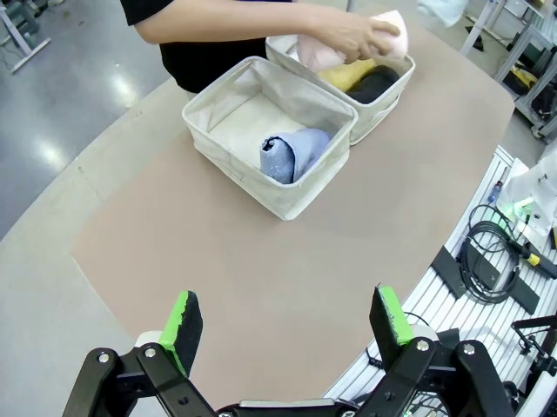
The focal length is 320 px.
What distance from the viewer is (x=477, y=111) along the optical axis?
0.730 metres

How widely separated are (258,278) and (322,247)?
0.137 m

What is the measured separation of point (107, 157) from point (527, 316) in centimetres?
208.2

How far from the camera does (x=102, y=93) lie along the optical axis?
1.867m

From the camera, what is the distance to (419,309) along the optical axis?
0.696 metres

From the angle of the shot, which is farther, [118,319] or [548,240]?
[548,240]

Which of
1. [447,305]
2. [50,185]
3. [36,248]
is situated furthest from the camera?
[50,185]

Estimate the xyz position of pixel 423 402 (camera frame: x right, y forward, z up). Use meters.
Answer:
(0.342, 0.585, -0.447)

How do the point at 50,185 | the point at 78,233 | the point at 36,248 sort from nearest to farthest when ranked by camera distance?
the point at 78,233 → the point at 36,248 → the point at 50,185

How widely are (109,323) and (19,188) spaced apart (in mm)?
1188

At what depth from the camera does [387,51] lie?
49.4 centimetres

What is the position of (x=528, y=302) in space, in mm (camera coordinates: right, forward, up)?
(734, 681, -266)

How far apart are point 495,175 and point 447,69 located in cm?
35.9

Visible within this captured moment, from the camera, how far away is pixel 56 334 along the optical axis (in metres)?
1.262

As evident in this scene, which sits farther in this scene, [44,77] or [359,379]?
[44,77]

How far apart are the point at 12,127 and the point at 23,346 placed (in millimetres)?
1664

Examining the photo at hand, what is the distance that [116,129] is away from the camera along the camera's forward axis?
5.658ft

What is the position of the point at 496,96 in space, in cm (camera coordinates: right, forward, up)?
(67.5, 75.8, 35.5)

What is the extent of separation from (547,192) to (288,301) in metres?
0.767

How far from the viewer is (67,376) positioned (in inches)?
46.97

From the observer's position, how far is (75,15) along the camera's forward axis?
2270 mm

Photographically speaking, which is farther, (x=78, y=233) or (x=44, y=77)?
(x=44, y=77)

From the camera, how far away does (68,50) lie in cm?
206.1
